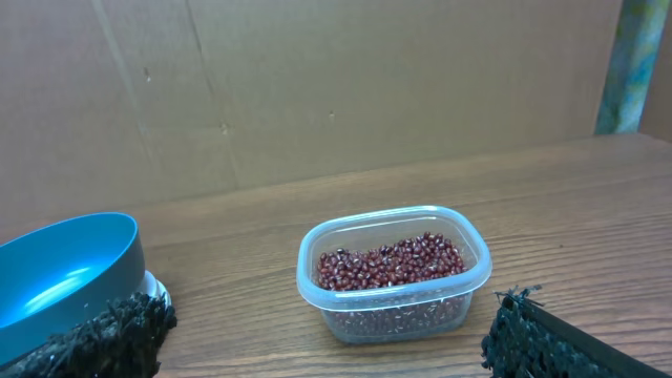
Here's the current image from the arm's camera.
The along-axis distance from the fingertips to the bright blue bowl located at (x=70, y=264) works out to 9 inches.
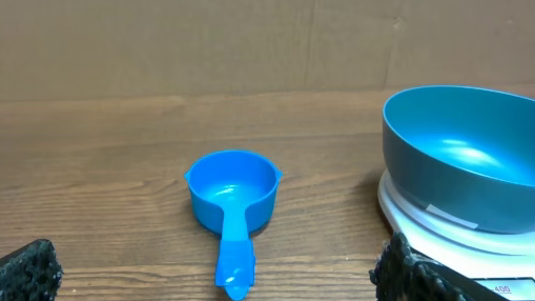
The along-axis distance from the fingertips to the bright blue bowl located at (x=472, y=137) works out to 10 inches.
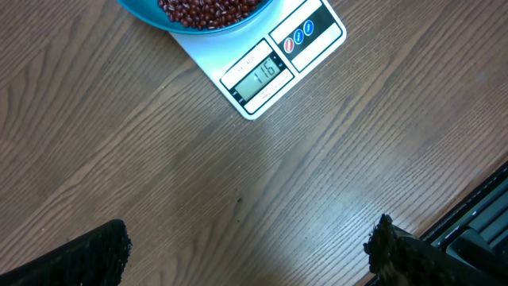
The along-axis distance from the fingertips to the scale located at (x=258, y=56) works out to 9 inches.
